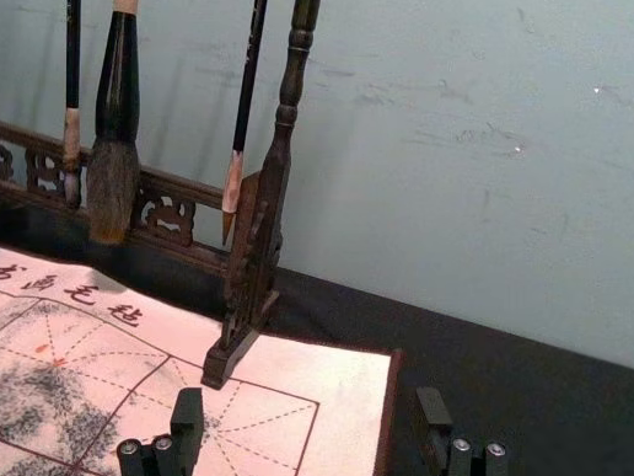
Seen from the camera, the spot at (295,203) lies at a depth of forty-three centimetres.
Seen from the camera, the spot at (512,33) lies at a depth of thirty-five centimetres.
Seen from the camera, the spot at (12,94) lies at a depth of forty-six centimetres.
Seen from the camera, the spot at (125,217) lies at a depth of thirty-one centimetres.
Seen from the camera, the spot at (465,213) lies at a depth of forty centimetres.
